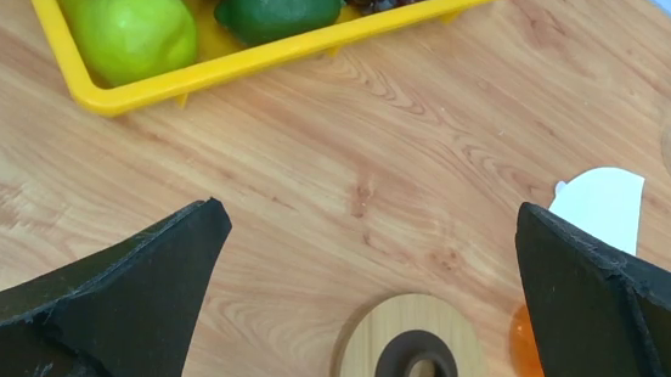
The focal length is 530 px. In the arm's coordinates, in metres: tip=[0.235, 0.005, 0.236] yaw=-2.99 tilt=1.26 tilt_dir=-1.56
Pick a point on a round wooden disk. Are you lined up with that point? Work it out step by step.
Round wooden disk: at (411, 311)
Where the gripper would land, going straight down: (223, 279)
Gap right in the picture ≈ 0.135 m
Gap up in the picture ≈ -0.017 m
Picture right, in the arm's axes = (cos(yaw), sin(yaw)) = (cos(-2.99), sin(-2.99)) = (-0.989, -0.151)
Picture up, in the arm's axes = (-sin(yaw), cos(yaw)) = (0.151, -0.989)
Move = gap right × picture right + gap up × picture up = 0.135 × (-0.989, -0.151) + (-0.017) × (0.151, -0.989) = (-0.136, -0.004) m
Target = tip + move = (0.235, 0.005) + (-0.136, -0.004) = (0.099, 0.001) m
Length of the move = √((-0.136)² + (-0.004)²) = 0.136 m
Lined up (within 0.02 m)? 0.136 ≥ 0.02, so no
